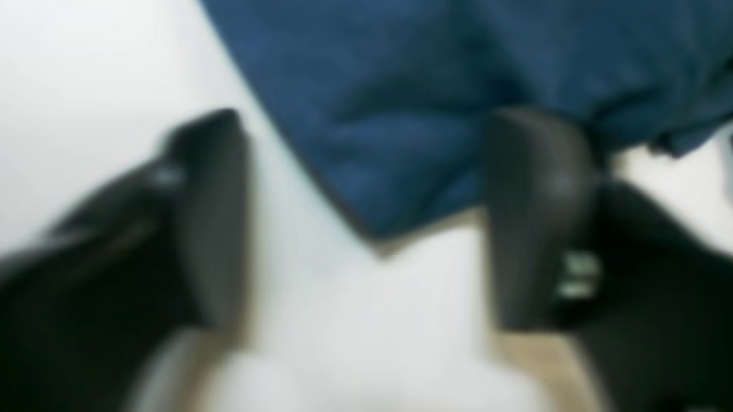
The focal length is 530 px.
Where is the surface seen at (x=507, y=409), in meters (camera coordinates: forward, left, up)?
(0.134, -0.035, -0.051)

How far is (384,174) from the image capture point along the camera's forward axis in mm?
118

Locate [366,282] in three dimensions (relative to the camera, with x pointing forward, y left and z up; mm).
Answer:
(126, 0, -18)

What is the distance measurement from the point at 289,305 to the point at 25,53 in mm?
78

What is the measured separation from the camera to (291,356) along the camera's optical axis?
12.2 cm

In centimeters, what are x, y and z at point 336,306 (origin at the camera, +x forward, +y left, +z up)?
(12.5, 0.7, -2.3)

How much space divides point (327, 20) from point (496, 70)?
0.040 metres

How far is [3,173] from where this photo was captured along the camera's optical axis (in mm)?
109

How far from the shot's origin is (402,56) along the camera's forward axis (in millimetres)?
117

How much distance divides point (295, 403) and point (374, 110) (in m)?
0.069

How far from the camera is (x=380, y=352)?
0.127m

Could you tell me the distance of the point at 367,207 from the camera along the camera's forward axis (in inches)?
4.69

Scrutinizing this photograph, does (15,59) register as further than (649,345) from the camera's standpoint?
Yes

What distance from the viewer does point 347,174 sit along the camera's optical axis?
118 millimetres

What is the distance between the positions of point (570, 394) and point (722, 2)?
10.4cm

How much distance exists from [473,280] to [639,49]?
69mm

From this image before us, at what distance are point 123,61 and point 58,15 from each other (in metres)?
0.016

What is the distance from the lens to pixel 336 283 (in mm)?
125

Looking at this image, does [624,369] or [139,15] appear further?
[139,15]

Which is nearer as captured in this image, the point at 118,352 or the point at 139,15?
the point at 118,352

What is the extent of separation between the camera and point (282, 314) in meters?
0.122
